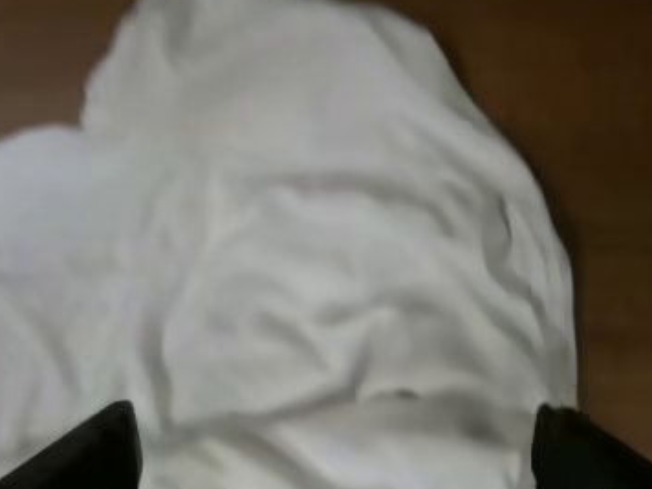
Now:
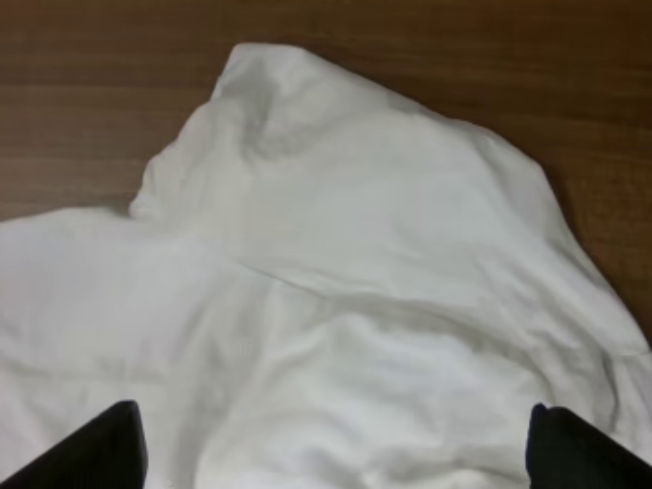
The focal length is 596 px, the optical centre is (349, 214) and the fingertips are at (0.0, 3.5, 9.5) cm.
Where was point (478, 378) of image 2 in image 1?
[390, 229]
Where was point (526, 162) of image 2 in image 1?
[418, 32]
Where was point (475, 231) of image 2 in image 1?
[381, 103]
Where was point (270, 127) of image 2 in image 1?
[194, 32]
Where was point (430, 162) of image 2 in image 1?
[336, 47]
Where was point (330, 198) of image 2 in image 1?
[253, 89]
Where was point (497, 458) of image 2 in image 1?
[410, 294]
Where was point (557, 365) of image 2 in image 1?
[455, 207]
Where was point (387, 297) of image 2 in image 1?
[309, 170]
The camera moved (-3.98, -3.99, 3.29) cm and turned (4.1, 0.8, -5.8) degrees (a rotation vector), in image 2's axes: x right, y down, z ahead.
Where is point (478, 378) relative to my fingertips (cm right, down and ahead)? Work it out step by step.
Match in image 1: (390, 229)
Lens distortion: small
Corrected for the turn = (390, 229) rotated by (-4.1, -0.8, 5.8) degrees = (378, 275)
Shift in y = 275 − 378 = -103 px
Pixels from centre = 275 − 214 = 61 px
Depth = (focal length × move down − pixels from centre × move ahead) ÷ shift = (596 × (-3.99) − 61 × 3.29) ÷ (-103) = (-2378.04 − 200.69) ÷ (-103) = -2578.73 ÷ (-103) = 25.0 cm
Right of the camera = (x − centre x) × depth ÷ focal length = (478 − 349) × 25.0 ÷ 596 = 5.4 cm
Down from the camera = (y − centre y) × depth ÷ focal length = (378 − 214) × 25.0 ÷ 596 = 6.9 cm
Offset = (right, down, depth) − fingertips = (5.4, 6.9, 25.0) − (0.0, 3.5, 9.5) = (5.4, 3.4, 15.5) cm
Would closing now pinch that exact spot? no
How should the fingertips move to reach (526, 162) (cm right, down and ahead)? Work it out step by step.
Match in image 1: (418, 32)
Lens distortion: small
Corrected for the turn = (418, 32) rotated by (-4.1, -0.8, 5.8) degrees = (424, 85)
Shift in x = 424 − 526 = -102 px
Pixels from centre = 424 − 349 = 75 px
Depth = (focal length × move right − pixels from centre × move ahead) ÷ shift = (596 × (-3.98) − 75 × 3.29) ÷ (-102) = (-2372.08 − 246.75) ÷ (-102) = -2618.83 ÷ (-102) = 25.7 cm
Right of the camera = (x − centre x) × depth ÷ focal length = (526 − 349) × 25.7 ÷ 596 = 7.6 cm
Down from the camera = (y − centre y) × depth ÷ focal length = (162 − 214) × 25.7 ÷ 596 = -2.2 cm
Offset = (right, down, depth) − fingertips = (7.6, -2.2, 25.7) − (0.0, 3.5, 9.5) = (7.6, -5.7, 16.2) cm
Would closing now pinch that exact spot? no
